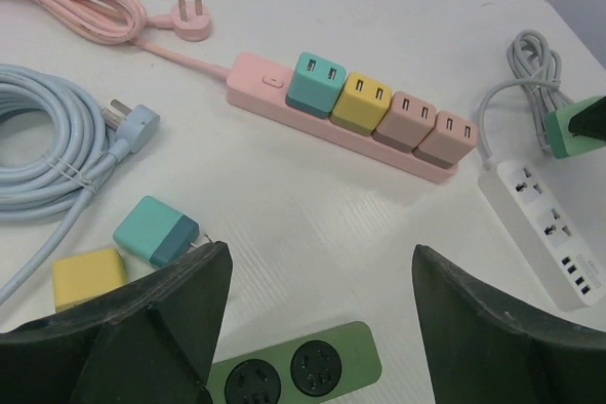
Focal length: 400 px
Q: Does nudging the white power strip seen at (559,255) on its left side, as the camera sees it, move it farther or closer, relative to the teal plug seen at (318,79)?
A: farther
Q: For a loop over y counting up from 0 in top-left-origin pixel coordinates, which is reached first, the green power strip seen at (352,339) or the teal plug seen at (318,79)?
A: the teal plug
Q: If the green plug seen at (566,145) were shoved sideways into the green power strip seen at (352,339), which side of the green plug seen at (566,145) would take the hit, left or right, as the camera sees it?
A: left
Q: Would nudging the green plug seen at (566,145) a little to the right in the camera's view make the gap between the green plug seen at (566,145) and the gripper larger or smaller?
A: larger
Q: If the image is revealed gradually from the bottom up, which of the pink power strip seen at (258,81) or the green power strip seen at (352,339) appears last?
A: the pink power strip
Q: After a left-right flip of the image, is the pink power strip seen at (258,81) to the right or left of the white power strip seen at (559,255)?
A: right
